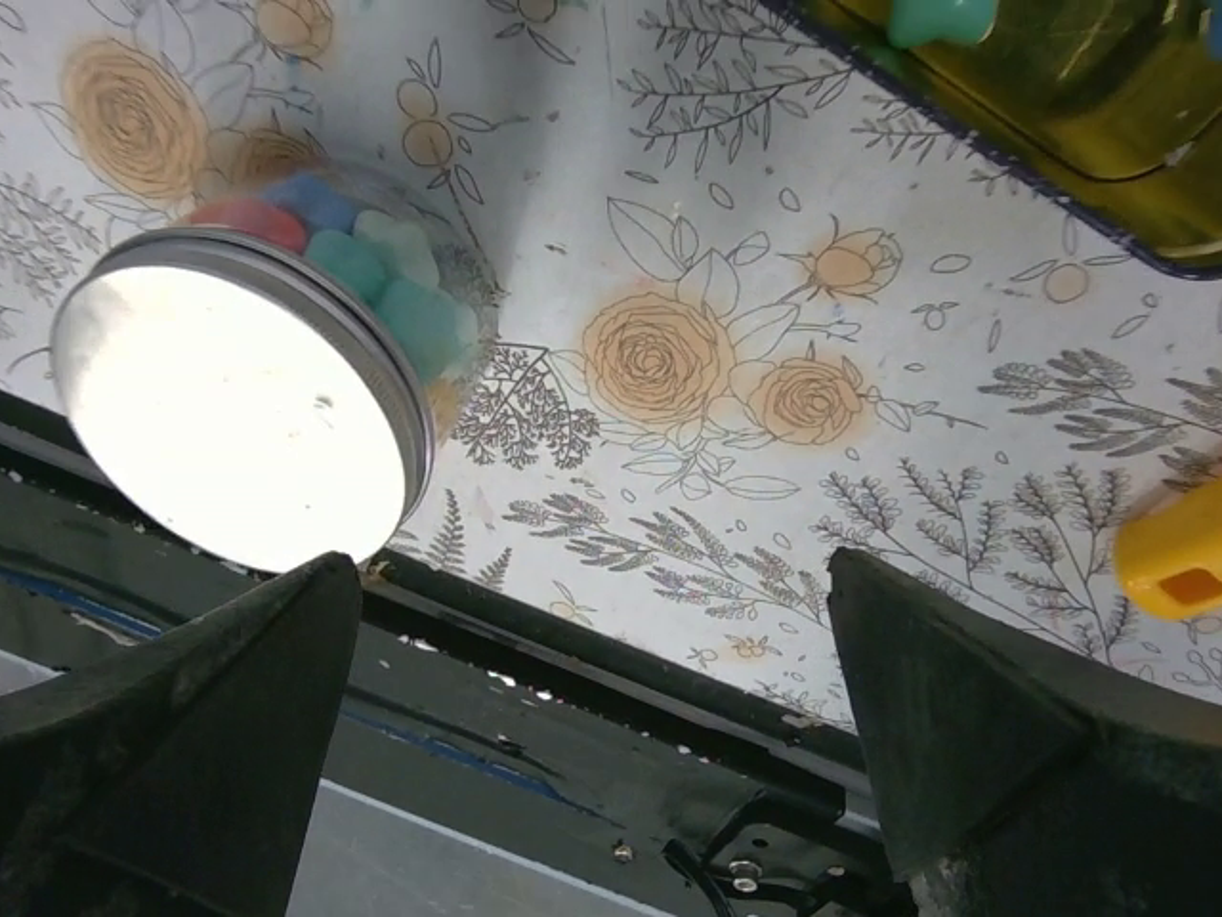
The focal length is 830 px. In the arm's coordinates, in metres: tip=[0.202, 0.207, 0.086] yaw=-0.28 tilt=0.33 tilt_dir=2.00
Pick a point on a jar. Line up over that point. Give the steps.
Jar: pixel (270, 342)
Spot straight below the gripper: (664, 349)
Offset right in the picture ≈ -0.068 m
Offset up in the picture ≈ 0.028 m
Picture right, in the arm's axes = (cos(yaw), sin(yaw)) = (cos(-0.28), sin(-0.28)) = (0.961, -0.276)
Picture up, in the arm's axes = (-sin(yaw), cos(yaw)) = (0.276, 0.961)
Move = offset right * picture right + offset up * picture up = -0.068 * (0.961, -0.276) + 0.028 * (0.276, 0.961) = (-0.058, 0.046) m
New position = tip + move = (0.202, 0.207) + (-0.058, 0.046) = (0.144, 0.253) m
Length of the move = sqrt((-0.058)^2 + 0.046^2) = 0.074 m
Already lined up (within 0.02 m)? 0.074 >= 0.02, so no
